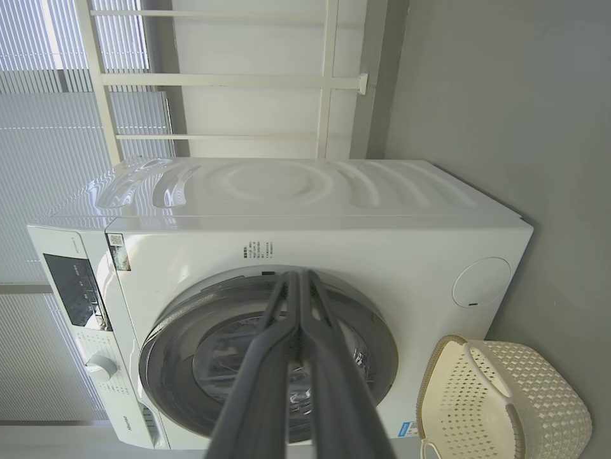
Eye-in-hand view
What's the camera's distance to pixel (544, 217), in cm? It's roughly 52.1 cm from the lens.
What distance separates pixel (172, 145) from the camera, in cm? 125.3 cm.
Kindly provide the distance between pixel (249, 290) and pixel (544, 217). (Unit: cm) Estimated: 49.6 cm.
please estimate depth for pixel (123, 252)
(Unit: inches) Roughly 18.6 in from the viewpoint.
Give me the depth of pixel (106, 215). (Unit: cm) I'd say 51.0 cm.
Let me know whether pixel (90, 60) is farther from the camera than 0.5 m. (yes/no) yes
